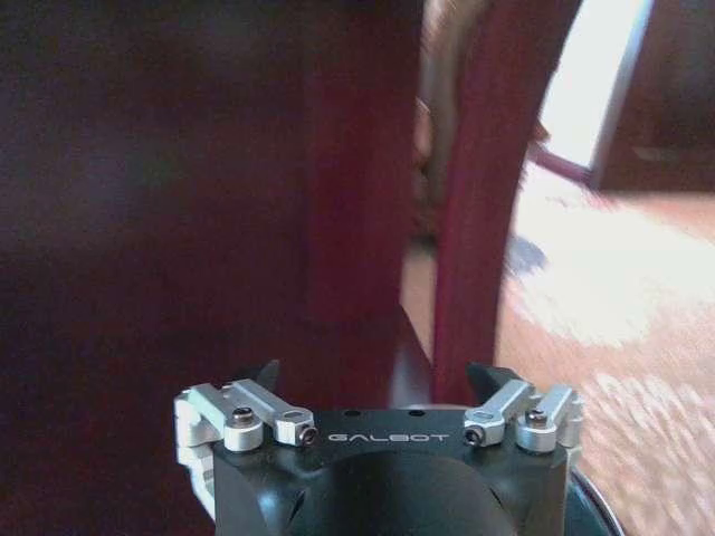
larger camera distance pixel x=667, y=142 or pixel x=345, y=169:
pixel x=667, y=142
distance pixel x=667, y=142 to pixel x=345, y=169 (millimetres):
1865
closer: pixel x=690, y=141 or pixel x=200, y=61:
pixel x=200, y=61
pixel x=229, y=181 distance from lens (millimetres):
625
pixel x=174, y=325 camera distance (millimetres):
700
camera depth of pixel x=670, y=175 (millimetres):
1932
